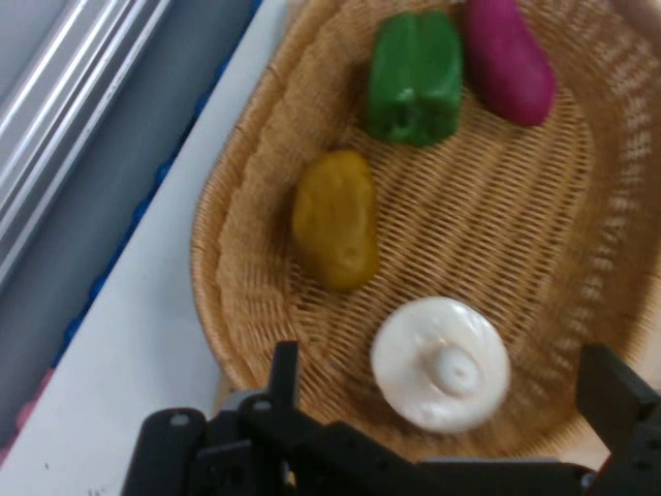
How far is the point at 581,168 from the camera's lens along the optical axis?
0.43 m

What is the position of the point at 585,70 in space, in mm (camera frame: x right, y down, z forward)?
(179, -124, 444)

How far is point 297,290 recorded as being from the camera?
427 mm

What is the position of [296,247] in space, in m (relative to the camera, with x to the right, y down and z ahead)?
(-0.022, 0.000, 0.399)

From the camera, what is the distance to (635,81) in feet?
1.36

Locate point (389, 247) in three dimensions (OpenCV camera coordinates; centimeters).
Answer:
(4.0, 0.0, 42.9)

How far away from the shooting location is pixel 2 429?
1.998 feet

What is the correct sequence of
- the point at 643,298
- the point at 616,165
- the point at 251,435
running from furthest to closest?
the point at 616,165
the point at 643,298
the point at 251,435

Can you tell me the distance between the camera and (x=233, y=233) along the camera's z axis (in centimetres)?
41.5

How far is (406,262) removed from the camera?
1.389ft

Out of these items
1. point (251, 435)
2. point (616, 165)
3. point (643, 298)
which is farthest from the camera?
point (616, 165)

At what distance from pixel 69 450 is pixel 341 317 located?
0.676 ft

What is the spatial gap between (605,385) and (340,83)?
343mm

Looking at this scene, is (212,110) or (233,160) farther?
(212,110)

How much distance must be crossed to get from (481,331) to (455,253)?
71 millimetres

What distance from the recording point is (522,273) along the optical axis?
0.41 m

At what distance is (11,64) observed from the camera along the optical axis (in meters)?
0.48

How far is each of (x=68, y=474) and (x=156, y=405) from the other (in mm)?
72

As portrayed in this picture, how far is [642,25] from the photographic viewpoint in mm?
404

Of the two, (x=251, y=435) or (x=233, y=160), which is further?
(x=233, y=160)

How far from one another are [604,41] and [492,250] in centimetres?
16.3

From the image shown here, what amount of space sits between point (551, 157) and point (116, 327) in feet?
1.08

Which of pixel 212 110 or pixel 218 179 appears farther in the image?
pixel 212 110
